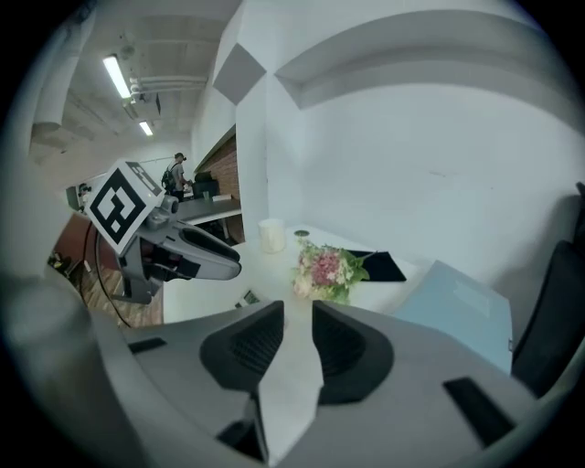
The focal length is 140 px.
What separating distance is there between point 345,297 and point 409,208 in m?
0.352

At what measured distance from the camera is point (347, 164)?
486 mm

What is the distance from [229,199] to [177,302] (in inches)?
60.59

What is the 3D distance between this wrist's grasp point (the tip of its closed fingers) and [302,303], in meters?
0.189

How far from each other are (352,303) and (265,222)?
341mm

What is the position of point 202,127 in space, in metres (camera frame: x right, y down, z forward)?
(-1.678, -1.870, 1.806)

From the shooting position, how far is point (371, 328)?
6.0 centimetres

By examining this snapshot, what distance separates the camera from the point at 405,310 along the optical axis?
16.9 cm

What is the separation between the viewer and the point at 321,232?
60.4cm

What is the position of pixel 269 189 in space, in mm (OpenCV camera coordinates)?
(-126, -196, 610)

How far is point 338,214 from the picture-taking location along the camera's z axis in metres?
0.578

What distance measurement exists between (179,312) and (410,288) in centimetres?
54.1

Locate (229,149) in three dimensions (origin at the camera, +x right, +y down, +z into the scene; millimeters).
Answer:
(-785, -976, 1380)

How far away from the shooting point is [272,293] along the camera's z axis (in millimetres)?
290

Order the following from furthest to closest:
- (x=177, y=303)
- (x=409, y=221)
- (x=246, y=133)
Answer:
(x=246, y=133), (x=409, y=221), (x=177, y=303)

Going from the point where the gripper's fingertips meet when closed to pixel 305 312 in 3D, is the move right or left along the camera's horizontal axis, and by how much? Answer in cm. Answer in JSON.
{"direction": "right", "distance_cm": 2.5}

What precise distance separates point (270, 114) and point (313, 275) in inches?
25.86

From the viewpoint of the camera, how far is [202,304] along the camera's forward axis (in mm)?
245

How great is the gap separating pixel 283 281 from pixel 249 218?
651 mm

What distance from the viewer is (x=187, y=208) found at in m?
1.235

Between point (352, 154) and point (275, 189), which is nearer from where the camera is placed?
point (352, 154)

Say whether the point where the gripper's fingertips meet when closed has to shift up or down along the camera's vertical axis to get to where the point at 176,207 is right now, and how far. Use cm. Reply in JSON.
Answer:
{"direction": "up", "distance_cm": 8.6}

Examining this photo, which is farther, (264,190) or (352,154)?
(264,190)

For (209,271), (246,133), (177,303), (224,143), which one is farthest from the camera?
(224,143)

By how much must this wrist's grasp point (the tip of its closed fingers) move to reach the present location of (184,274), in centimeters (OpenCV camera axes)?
(-12.0, -0.5, 1.9)

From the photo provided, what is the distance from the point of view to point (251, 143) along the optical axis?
62.1 centimetres

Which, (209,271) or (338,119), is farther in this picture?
(338,119)
